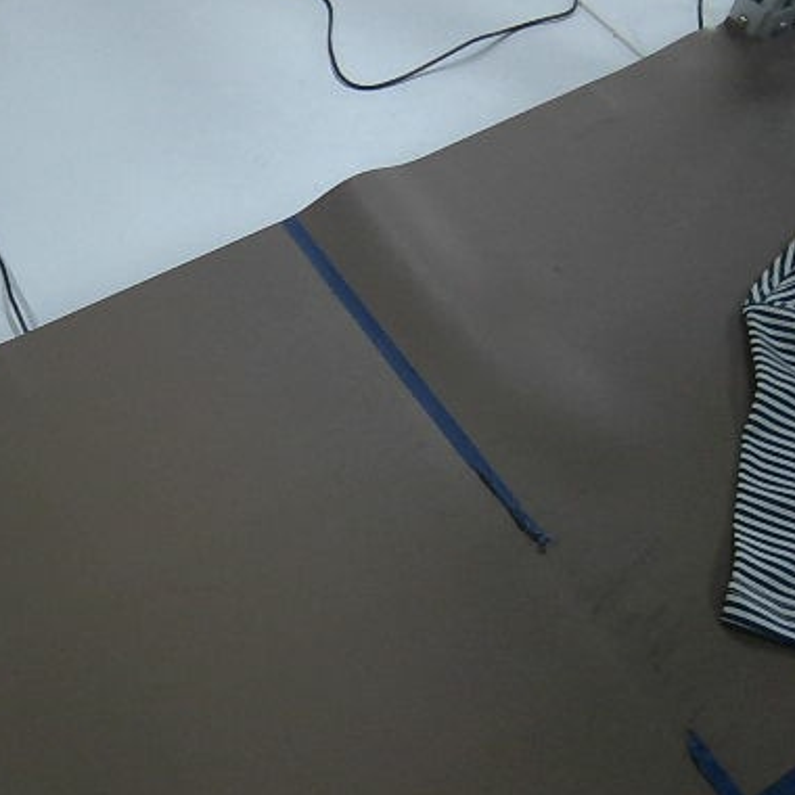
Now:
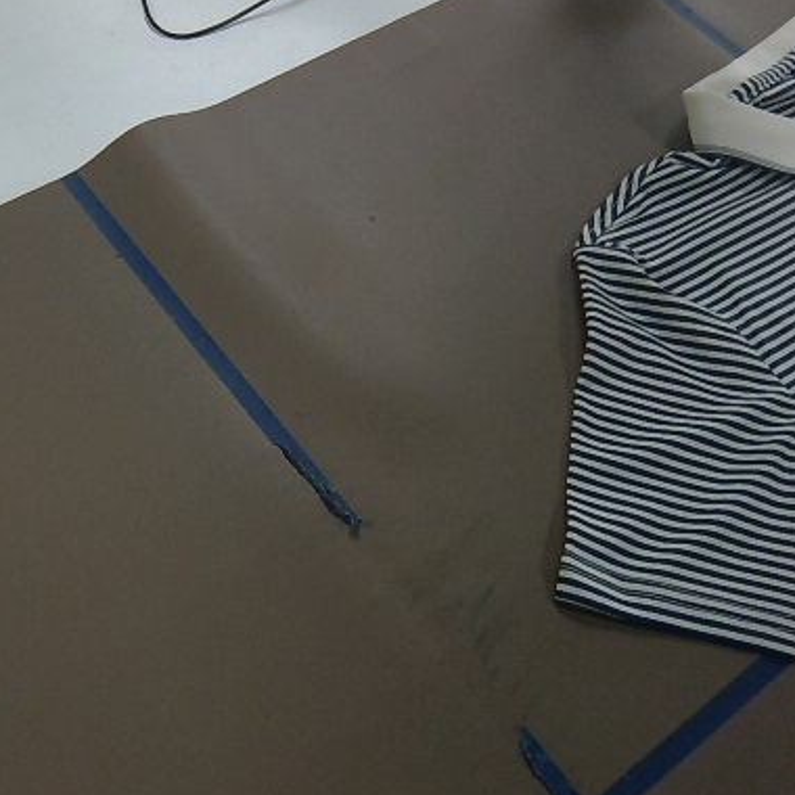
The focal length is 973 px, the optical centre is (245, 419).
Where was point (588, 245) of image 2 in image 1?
[757, 304]
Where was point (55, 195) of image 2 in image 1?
[275, 237]
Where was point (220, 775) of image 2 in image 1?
[426, 747]
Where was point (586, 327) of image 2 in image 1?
[755, 379]
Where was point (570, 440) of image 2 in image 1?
[737, 479]
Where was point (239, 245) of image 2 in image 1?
[437, 289]
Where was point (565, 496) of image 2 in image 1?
[733, 530]
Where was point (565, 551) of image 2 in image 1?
[732, 578]
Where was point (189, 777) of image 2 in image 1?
[399, 746]
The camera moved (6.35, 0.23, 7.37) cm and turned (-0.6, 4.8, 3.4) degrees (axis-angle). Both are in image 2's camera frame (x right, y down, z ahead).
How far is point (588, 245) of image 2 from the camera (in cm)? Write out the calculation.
In image 1: (757, 304)
Lens distortion: small
Corrected for the turn = (757, 304) rotated by (0.6, -4.8, -3.4) degrees = (650, 272)
Disparity in x = 650 − 588 = 62 px
Pixels from centre = 650 − 245 = 405 px
Depth = (focal length × move right − pixels from centre × move ahead) ÷ disparity = (973 × 6.35 − 405 × 7.37) ÷ 62 = (6178.55 − 2984.85) ÷ 62 = 3193.7 ÷ 62 = 51.5 cm
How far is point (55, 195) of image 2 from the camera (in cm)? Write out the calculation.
In image 1: (275, 237)
Lens distortion: small
Corrected for the turn = (275, 237) rotated by (0.6, -4.8, -3.4) degrees = (182, 227)
Disparity in x = 182 − 55 = 127 px
Pixels from centre = 182 − 245 = -63 px
Depth = (focal length × move right − pixels from centre × move ahead) ÷ disparity = (973 × 6.35 − (-63) × 7.37) ÷ 127 = (6178.55 − (-464.31)) ÷ 127 = 6642.86 ÷ 127 = 52.3 cm
